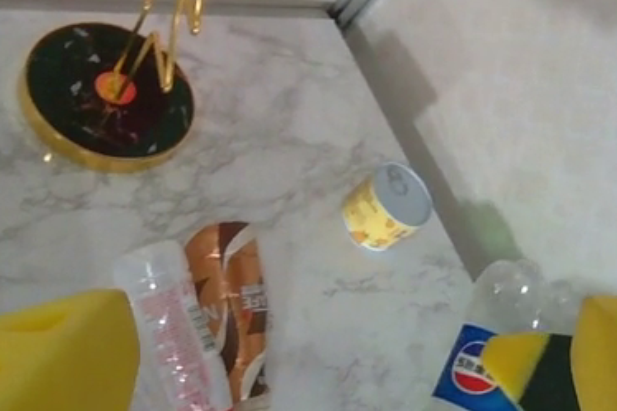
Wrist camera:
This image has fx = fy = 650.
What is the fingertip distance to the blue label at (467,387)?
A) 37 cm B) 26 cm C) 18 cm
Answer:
B
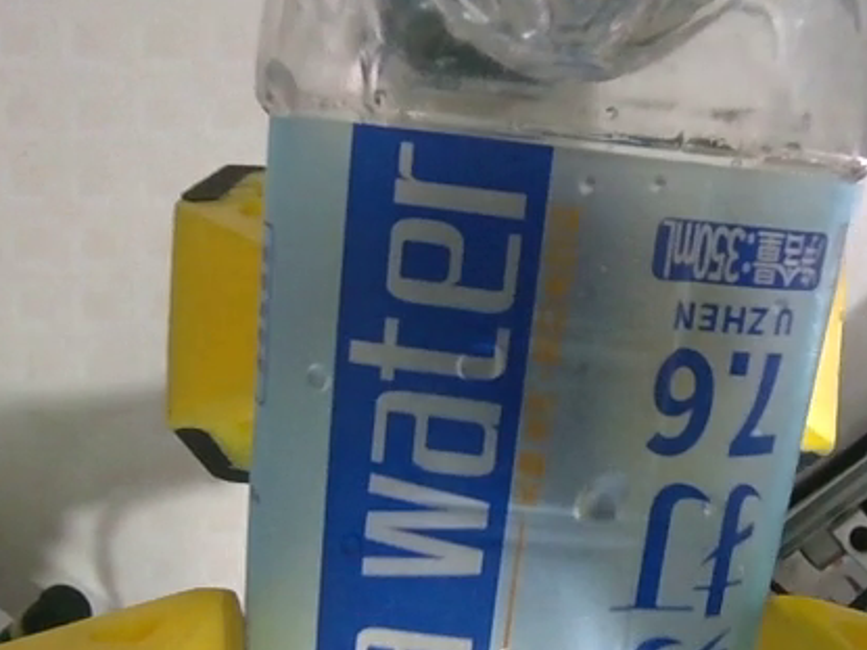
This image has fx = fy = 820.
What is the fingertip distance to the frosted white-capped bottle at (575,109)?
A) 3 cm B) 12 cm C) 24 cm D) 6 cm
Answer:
D
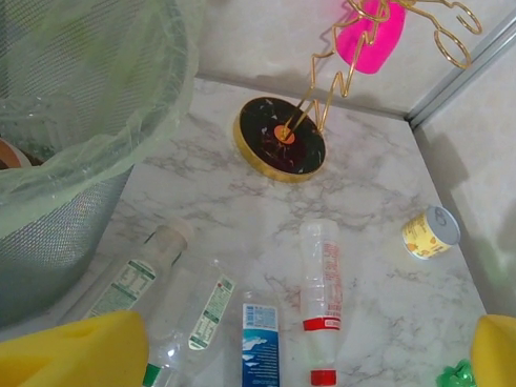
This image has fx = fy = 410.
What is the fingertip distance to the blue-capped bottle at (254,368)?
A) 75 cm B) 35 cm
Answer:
B
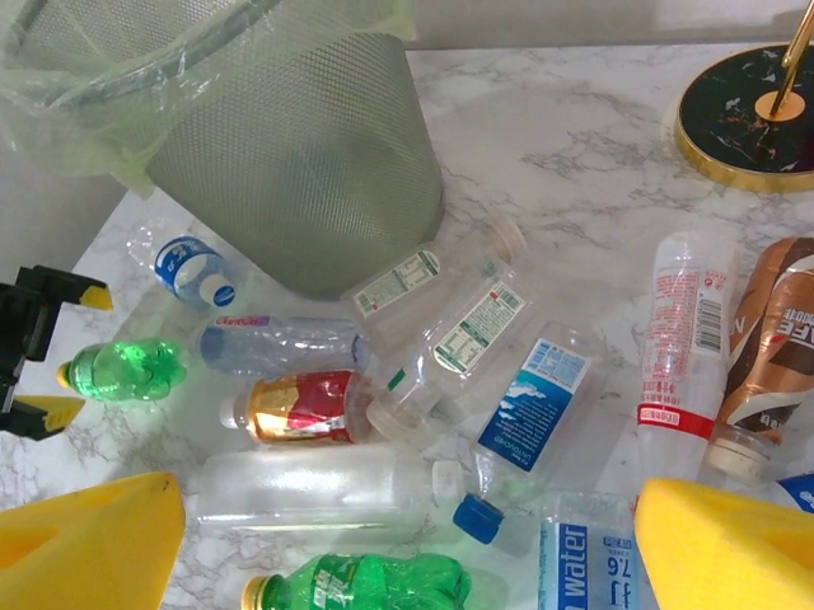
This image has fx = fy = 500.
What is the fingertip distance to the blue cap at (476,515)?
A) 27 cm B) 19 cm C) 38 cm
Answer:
A
